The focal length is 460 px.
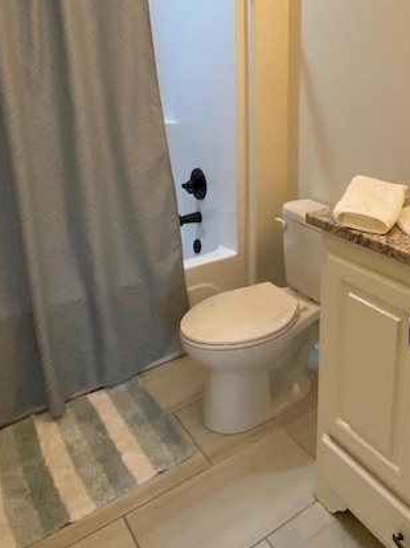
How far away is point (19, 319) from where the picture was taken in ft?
6.21

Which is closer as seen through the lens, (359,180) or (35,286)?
(359,180)

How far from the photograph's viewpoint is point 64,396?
205 cm

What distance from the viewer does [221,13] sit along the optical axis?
1.87 m

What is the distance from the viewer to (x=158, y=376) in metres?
2.18

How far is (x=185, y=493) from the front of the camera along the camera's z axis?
1.67 metres

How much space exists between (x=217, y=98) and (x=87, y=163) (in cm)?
70

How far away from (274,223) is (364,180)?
1.00m

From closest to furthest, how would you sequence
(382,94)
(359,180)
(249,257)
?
(359,180) < (382,94) < (249,257)

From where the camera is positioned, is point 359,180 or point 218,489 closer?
point 359,180

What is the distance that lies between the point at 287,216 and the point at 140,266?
25.7 inches

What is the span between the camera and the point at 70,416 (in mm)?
2015

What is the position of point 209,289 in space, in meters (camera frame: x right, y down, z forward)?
(0.03, 0.04, 2.26)

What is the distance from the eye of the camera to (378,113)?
158 cm

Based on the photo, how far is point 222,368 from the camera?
5.67 ft

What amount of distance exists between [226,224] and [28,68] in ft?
3.64

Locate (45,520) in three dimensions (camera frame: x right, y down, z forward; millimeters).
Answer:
(-446, 679, 1646)

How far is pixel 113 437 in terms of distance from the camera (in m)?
1.90

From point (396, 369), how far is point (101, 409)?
4.15ft

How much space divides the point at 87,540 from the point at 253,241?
4.04ft

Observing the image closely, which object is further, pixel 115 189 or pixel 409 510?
pixel 115 189

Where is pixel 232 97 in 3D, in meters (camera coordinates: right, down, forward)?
(0.12, -0.81, 1.96)

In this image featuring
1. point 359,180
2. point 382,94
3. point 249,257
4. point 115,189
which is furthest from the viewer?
point 249,257
